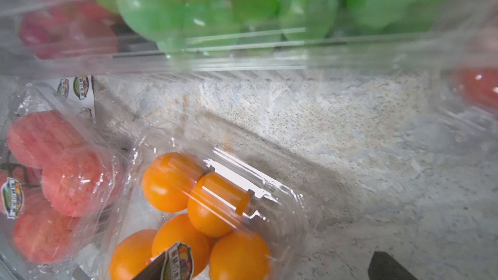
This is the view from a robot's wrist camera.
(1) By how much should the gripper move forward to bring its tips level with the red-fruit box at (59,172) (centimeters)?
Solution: About 4.1 cm.
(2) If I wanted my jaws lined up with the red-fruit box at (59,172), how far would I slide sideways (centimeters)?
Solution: From here, 13.2 cm left.
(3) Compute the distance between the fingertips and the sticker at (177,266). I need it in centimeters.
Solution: The fingertips are 4.3 cm from the sticker at (177,266).
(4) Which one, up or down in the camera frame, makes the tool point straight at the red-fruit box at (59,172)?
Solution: Move the hand up.
